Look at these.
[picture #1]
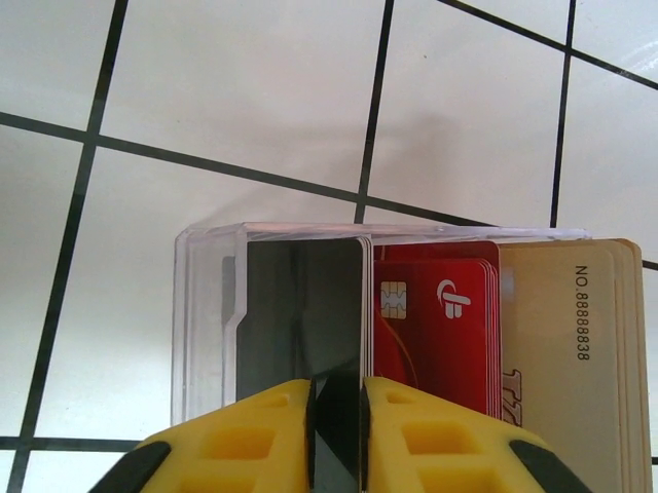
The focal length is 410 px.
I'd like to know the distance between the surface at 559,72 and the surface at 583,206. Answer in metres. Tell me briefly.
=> ~0.069 m
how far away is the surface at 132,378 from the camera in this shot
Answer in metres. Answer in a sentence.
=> Its depth is about 0.136 m.
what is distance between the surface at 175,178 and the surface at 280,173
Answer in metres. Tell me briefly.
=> approx 0.038 m
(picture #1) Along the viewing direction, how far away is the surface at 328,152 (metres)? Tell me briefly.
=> Maybe 0.162 m.
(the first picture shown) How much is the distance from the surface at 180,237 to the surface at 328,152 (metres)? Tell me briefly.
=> Around 0.066 m.
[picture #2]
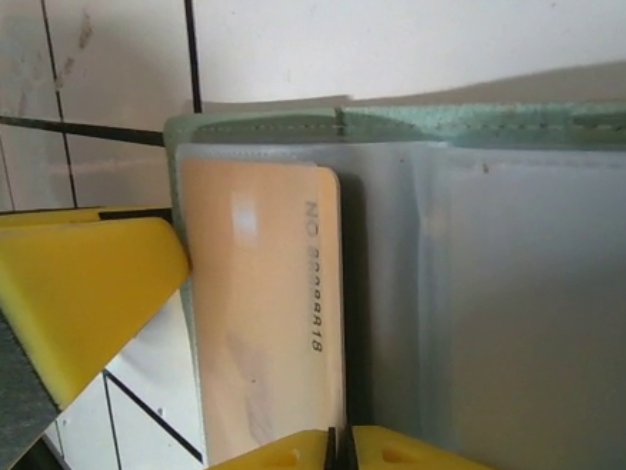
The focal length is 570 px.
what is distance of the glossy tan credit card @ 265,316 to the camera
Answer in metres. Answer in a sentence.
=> It's 0.114 m away.
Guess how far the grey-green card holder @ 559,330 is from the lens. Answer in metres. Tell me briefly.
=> Roughly 0.062 m.
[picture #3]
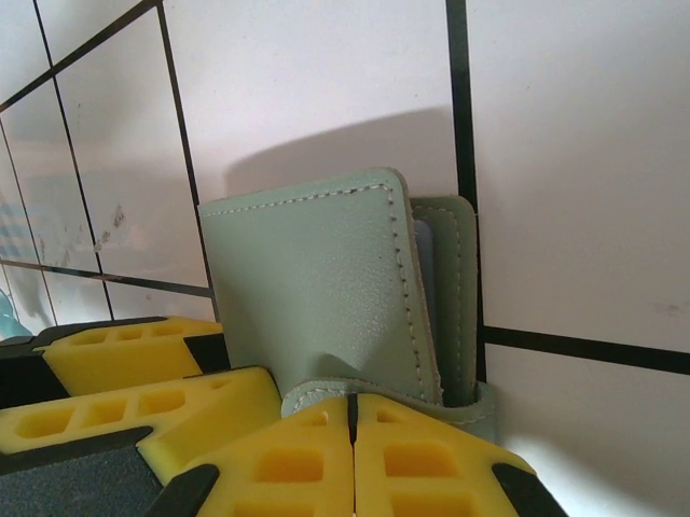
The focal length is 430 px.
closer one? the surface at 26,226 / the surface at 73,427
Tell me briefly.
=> The surface at 73,427, I think.
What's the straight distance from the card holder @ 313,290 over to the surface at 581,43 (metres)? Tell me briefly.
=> Estimated: 0.069 m.
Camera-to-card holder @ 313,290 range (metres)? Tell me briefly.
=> 0.098 m from the camera.
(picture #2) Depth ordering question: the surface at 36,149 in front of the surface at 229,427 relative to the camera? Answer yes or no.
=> no
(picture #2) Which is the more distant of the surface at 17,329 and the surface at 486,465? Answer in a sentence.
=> I'd go with the surface at 17,329.
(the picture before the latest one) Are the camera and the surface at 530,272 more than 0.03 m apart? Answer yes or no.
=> yes
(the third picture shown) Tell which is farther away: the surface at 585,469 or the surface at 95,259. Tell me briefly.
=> Looks like the surface at 95,259.
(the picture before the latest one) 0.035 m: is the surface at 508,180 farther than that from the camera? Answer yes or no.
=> yes
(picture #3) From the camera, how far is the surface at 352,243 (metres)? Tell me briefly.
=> 0.087 m.
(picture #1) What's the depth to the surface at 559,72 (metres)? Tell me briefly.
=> Maybe 0.202 m.
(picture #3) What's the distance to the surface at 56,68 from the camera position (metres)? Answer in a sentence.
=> It's 0.195 m away.
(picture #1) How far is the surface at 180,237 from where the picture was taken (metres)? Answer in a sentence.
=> I'd say 0.143 m.
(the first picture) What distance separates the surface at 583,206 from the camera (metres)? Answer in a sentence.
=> I'd estimate 0.202 m.
